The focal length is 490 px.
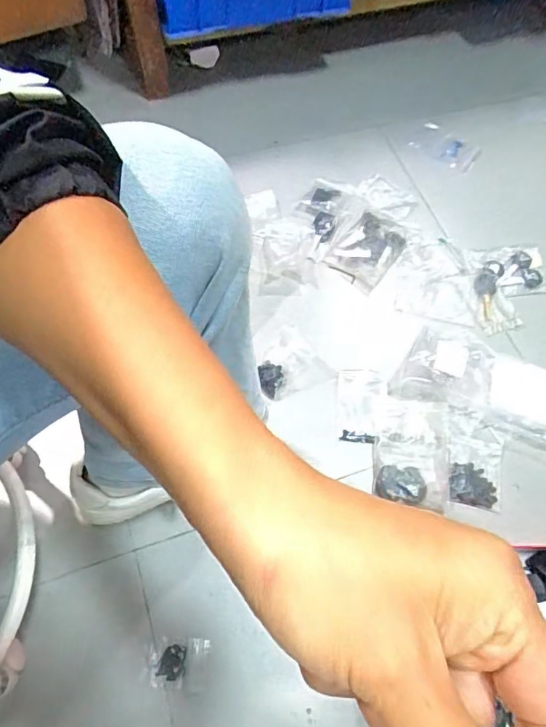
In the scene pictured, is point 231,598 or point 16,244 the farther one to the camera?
point 231,598

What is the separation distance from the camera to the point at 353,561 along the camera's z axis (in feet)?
0.416

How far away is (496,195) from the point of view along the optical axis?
0.934m

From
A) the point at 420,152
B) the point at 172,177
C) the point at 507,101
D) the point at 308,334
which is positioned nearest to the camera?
the point at 172,177

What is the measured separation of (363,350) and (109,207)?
55.7 centimetres

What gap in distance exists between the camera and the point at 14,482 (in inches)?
20.61

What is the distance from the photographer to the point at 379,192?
844 mm

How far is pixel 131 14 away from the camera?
80.7cm

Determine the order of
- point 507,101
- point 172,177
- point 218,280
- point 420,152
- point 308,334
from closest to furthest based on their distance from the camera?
point 172,177 < point 218,280 < point 308,334 < point 420,152 < point 507,101

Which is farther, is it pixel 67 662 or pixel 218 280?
pixel 67 662

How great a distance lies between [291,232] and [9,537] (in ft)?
1.856

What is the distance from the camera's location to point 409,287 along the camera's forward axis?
2.491 feet

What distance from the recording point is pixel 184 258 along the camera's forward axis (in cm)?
24.4

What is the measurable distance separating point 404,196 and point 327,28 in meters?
0.438

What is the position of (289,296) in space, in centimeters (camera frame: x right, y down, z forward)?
(2.5, -10.2, 74.8)

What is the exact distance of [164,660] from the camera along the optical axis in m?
0.534

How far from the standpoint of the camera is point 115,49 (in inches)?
35.68

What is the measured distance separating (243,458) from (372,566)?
0.044 metres

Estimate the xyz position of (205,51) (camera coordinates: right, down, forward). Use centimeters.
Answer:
(-12.5, -58.3, 91.9)

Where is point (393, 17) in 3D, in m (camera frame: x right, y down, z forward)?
(0.241, -0.690, 0.981)

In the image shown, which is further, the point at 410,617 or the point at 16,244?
the point at 16,244

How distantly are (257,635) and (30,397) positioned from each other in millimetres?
416
